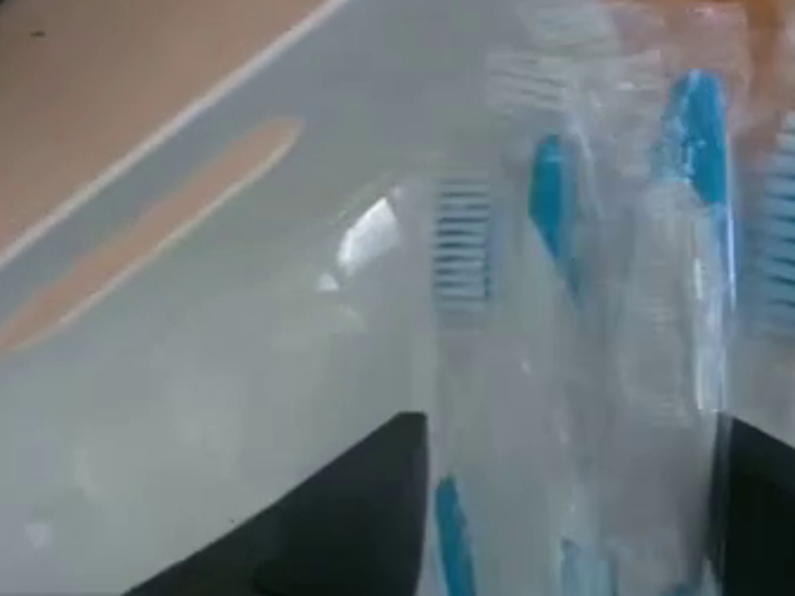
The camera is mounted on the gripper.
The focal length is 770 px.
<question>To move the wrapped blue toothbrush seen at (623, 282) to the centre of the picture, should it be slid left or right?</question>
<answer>Left.</answer>
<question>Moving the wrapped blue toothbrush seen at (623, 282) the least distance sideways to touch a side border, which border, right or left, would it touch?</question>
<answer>Right.</answer>
